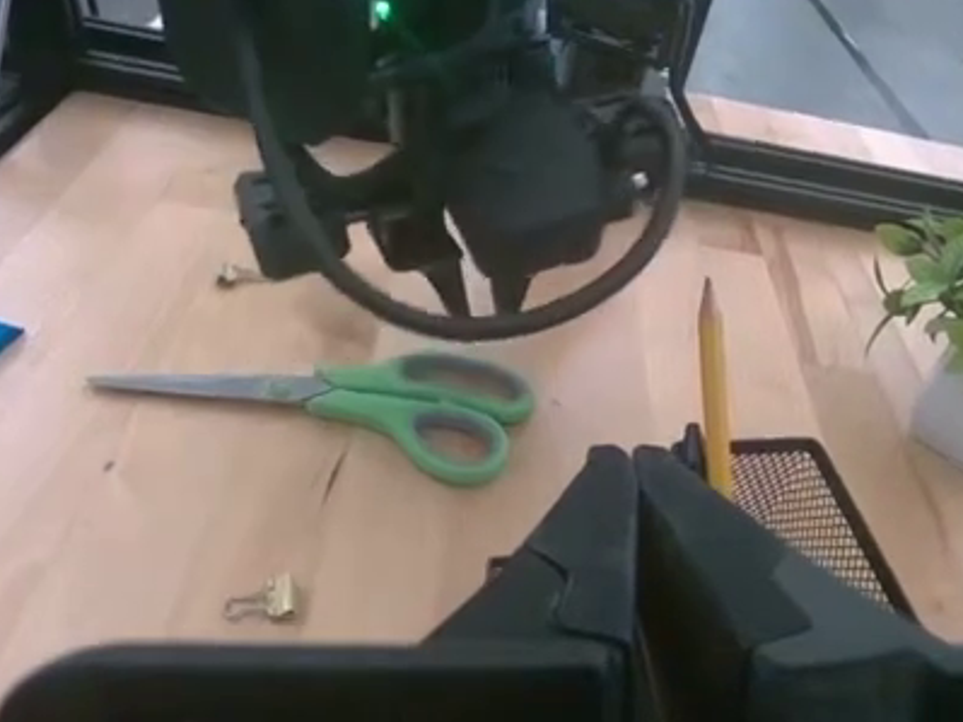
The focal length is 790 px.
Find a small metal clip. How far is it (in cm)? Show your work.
Position in the image: (276, 602)
Opposite edges: (237, 597), (298, 597)
Apparent span = 298 − 237 = 61 px
Physical span ≈ 2.1 cm
Distance from the camera = focal length × physical span / apparent span = 790 × 2.1 / 61 = 27.2 cm
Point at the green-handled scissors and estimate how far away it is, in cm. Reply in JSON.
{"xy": [413, 397], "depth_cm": 36.4}
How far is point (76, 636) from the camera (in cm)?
26.0
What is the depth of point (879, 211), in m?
0.579
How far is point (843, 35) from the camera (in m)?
3.652
